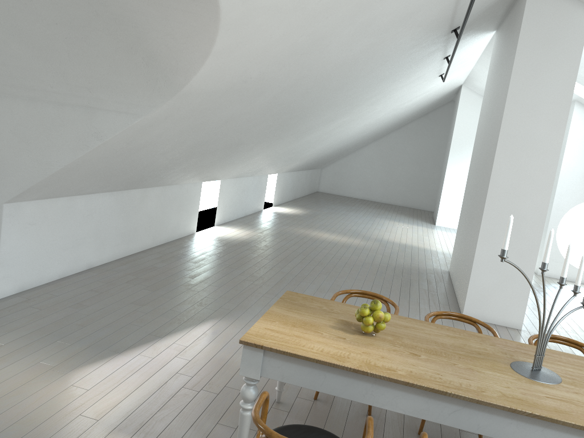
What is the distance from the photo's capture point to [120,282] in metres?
5.67

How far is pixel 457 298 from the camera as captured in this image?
710 cm

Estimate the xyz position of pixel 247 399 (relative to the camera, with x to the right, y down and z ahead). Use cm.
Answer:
(-24, 105, 270)

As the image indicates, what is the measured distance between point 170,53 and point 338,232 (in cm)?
798

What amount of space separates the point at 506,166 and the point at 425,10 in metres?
2.16

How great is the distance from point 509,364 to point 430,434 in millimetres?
983

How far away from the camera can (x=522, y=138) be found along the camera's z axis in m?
6.01

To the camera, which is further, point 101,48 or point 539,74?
point 539,74

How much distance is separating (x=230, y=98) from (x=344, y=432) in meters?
3.05

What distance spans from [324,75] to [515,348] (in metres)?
3.62

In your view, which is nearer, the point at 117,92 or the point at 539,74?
the point at 117,92

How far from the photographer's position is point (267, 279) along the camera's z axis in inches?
264

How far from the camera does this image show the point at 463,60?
32.4 feet

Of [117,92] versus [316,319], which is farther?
[117,92]

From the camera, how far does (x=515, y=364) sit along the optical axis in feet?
9.40

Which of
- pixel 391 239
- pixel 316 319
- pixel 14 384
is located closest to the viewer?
pixel 316 319

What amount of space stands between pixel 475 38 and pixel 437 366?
6848mm

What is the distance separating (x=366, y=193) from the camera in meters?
19.5

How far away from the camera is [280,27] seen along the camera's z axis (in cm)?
369

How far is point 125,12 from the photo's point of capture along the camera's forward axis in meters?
3.28

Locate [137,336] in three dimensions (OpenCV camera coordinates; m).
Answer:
(-1.33, 1.14, 4.35)

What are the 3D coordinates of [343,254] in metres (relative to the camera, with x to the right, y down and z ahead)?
(0.91, 0.89, 9.00)

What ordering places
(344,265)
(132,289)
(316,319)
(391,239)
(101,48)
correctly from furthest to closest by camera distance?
(391,239), (344,265), (132,289), (101,48), (316,319)
